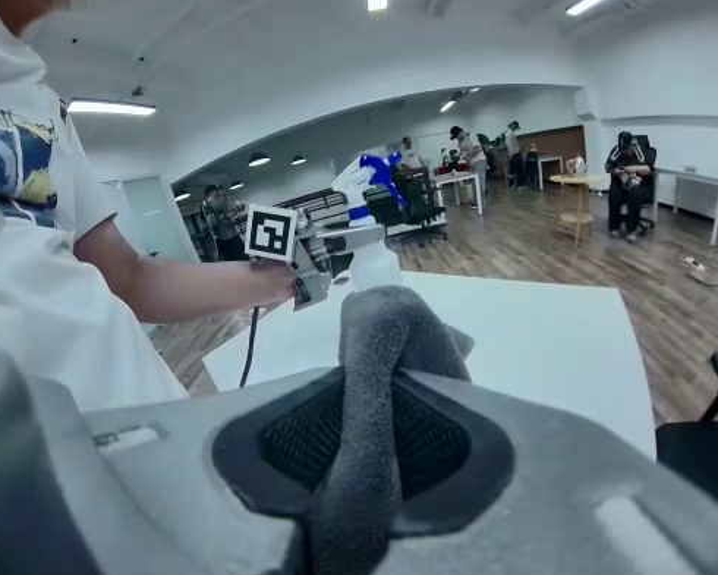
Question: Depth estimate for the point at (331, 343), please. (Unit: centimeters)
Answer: 51.4 centimeters.

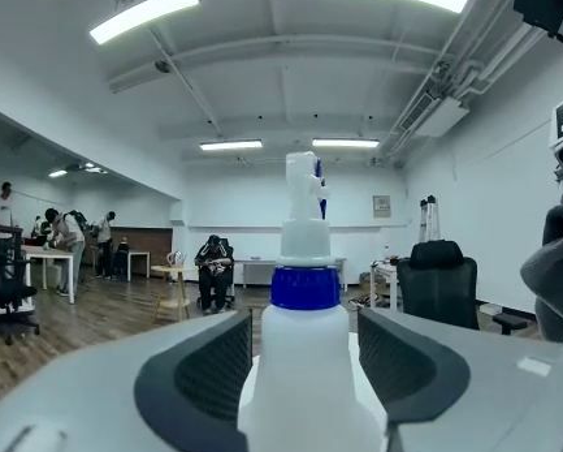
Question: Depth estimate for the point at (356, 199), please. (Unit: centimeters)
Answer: 433.1 centimeters.

